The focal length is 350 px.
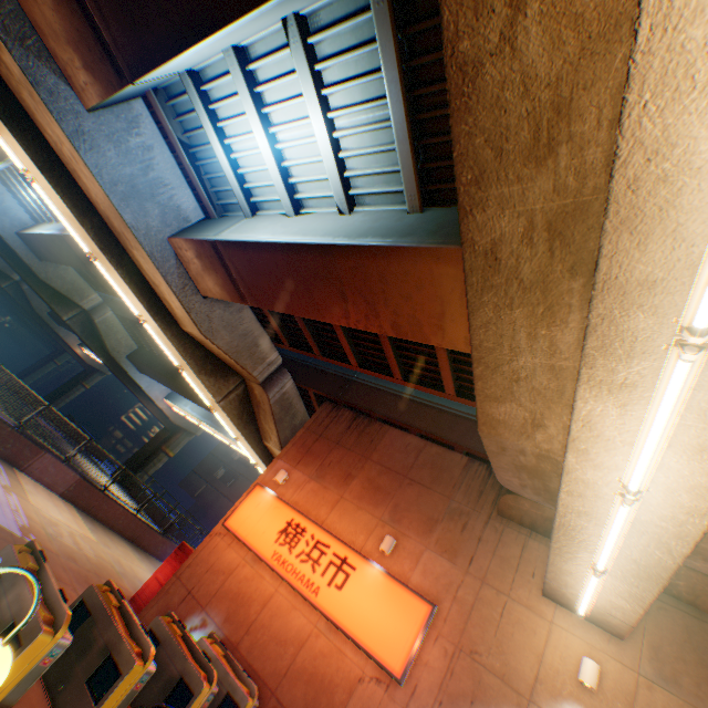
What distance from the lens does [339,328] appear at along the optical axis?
433 inches

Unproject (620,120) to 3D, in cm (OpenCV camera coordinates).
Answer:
(173, -152, 230)

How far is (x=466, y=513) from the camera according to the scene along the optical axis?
385 inches

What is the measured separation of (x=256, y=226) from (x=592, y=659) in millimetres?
11776

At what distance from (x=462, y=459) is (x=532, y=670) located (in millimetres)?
4976

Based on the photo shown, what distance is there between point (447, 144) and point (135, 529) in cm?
2071

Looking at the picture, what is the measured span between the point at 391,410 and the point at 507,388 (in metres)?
8.27

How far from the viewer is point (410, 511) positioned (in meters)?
10.2

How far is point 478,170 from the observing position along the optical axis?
3.59 m

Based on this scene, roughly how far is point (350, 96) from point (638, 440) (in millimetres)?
6890

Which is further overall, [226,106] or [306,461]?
[306,461]

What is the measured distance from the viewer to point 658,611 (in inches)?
288

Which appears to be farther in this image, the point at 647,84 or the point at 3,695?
the point at 3,695

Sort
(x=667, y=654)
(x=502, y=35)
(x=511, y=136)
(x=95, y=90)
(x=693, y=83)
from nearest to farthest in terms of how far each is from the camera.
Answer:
(x=693, y=83) < (x=502, y=35) < (x=511, y=136) < (x=667, y=654) < (x=95, y=90)

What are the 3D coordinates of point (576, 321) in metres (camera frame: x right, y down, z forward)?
(2.53, -0.37, 4.02)

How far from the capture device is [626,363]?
334 cm

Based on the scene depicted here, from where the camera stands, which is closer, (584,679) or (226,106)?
(584,679)

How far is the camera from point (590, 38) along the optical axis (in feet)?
8.43

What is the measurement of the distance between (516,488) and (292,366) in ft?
37.4

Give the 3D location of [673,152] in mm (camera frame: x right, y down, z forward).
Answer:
(2030, -1284, 2252)

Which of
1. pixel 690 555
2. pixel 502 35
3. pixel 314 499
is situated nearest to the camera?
pixel 502 35

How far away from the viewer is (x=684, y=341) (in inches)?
115

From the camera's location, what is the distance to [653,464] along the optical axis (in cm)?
387
